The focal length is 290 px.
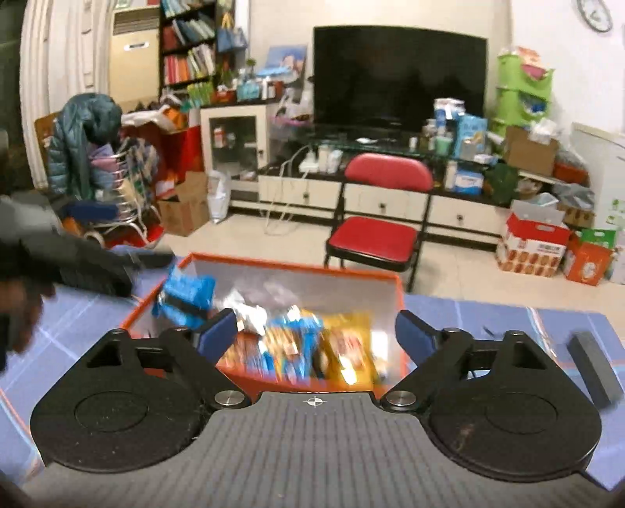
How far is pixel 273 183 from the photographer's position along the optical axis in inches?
61.59

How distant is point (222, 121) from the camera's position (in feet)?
5.46

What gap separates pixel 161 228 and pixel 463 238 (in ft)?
5.53

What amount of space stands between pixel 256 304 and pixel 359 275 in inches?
5.68

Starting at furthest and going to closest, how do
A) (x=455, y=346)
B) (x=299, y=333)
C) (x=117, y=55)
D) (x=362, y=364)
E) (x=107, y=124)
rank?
(x=117, y=55), (x=107, y=124), (x=299, y=333), (x=362, y=364), (x=455, y=346)

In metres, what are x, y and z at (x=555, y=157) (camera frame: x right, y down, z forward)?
(1.286, -0.481, 1.152)

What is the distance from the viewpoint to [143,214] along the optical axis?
1366 mm

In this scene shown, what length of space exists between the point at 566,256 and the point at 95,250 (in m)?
1.79

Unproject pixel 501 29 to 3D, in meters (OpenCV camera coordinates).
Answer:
(1.228, -1.464, 1.257)

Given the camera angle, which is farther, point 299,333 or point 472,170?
point 472,170

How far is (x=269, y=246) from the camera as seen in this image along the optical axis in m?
1.43

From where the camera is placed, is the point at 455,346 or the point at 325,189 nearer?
the point at 455,346

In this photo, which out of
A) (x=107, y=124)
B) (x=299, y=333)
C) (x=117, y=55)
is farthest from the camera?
(x=117, y=55)

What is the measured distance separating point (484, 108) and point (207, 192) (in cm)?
165.7

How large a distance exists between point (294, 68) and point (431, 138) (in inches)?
43.79

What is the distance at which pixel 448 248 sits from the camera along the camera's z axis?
142.4 cm

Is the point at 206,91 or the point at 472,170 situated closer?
the point at 472,170

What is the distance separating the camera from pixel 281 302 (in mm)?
388

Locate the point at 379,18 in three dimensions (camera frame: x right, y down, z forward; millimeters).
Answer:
(403, -1532, 1499)

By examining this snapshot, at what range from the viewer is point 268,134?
1.58 m

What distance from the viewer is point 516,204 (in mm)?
1164

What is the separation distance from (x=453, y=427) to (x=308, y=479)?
0.03m

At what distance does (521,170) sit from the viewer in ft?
4.03
